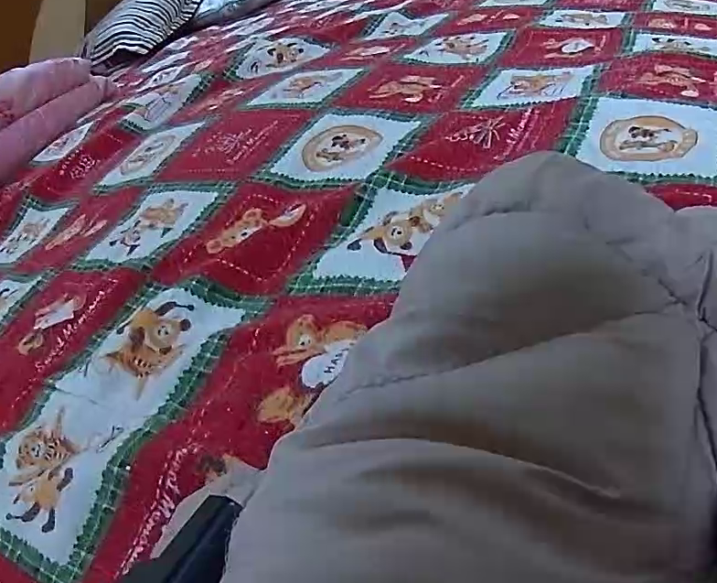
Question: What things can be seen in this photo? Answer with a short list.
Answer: Patchwork bedspread, puffy beige item, striped cloth item, part of a hand

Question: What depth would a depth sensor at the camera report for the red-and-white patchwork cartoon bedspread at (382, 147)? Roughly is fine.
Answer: 34 centimeters.

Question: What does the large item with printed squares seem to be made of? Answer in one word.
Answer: Fabric

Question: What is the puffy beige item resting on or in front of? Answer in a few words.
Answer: A patterned bedspread

